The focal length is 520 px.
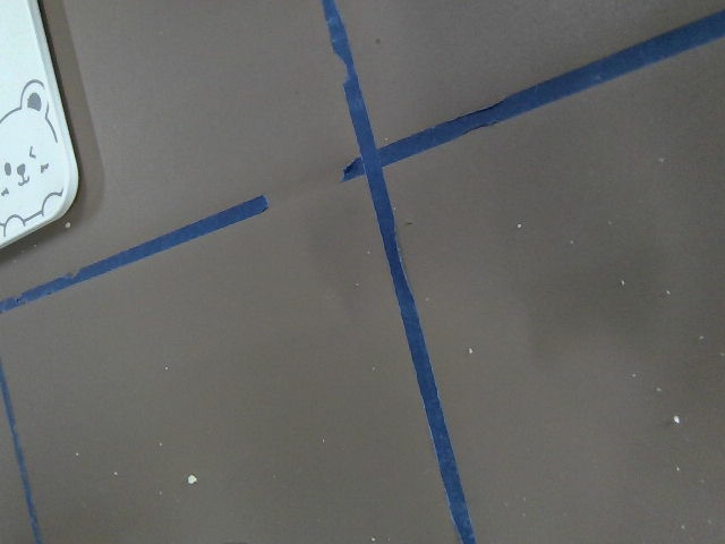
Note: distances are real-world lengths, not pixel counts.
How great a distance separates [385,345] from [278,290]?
75 mm

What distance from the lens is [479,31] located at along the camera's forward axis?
245 mm

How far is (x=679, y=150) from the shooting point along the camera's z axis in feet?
0.697

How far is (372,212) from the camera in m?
0.278

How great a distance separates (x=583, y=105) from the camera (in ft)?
0.745

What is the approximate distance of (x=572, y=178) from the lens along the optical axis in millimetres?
232

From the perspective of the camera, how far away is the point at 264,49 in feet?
0.989

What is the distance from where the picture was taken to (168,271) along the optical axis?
352mm

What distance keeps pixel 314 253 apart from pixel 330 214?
2.4cm

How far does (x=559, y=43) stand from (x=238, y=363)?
0.819 feet

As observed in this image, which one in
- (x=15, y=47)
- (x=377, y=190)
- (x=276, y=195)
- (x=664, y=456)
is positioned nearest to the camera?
(x=664, y=456)

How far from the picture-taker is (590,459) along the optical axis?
0.780 feet

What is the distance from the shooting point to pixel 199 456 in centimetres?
35.2

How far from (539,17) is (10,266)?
440 millimetres

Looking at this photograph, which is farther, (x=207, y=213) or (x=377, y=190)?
(x=207, y=213)

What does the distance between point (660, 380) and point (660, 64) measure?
0.431 ft

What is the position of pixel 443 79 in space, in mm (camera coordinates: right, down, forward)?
(39, -93, 255)

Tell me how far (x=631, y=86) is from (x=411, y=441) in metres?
0.198

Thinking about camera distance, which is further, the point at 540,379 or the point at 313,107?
the point at 313,107

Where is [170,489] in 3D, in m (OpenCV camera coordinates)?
(-0.136, 0.154, 0.368)

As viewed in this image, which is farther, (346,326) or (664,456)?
(346,326)

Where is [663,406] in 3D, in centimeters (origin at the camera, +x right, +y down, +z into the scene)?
(12.7, 5.8, 22.3)

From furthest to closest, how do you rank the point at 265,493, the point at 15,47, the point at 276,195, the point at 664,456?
the point at 15,47 > the point at 265,493 > the point at 276,195 > the point at 664,456
